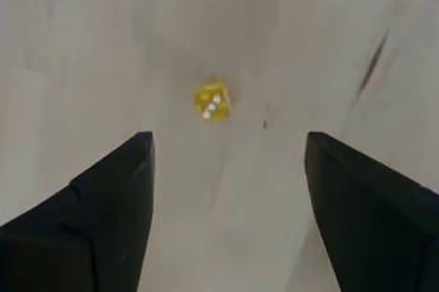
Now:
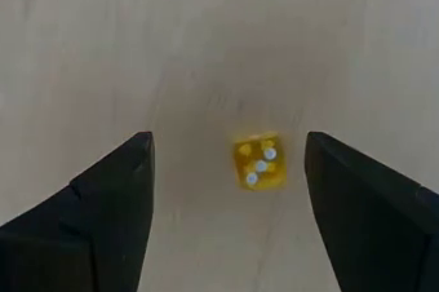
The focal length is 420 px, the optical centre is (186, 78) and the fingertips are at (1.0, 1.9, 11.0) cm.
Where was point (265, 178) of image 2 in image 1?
[216, 114]
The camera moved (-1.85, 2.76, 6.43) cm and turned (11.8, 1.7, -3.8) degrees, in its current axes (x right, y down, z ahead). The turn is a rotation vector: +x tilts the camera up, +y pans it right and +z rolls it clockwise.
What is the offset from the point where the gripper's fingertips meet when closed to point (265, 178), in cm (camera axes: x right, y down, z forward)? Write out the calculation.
Match in image 1: (216, 114)
Lens distortion: small
Without the rotation = (216, 114) rotated by (-11.8, -1.7, 3.8) degrees = (199, 205)
Disparity in x = 199 - 265 = -66 px
Pixels from centre = 199 - 186 = 13 px
Depth = (focal length * move right - pixels from centre * move ahead) / disparity = (420 * (-1.85) - 13 * 6.43) / (-66) = (-777 - 83.59) / (-66) = -860.59 / (-66) = 13.0 cm
Right of the camera = (x - centre x) * depth / focal length = (265 - 186) * 13.0 / 420 = 2.4 cm
Down from the camera = (y - centre y) * depth / focal length = (178 - 78) * 13.0 / 420 = 3.1 cm
Offset = (right, down, depth) - fingertips = (2.4, 3.1, 13.0) - (1.0, 1.9, 11.0) = (1.4, 1.2, 2.0) cm
If I closed now, would that point be between the fingertips? no
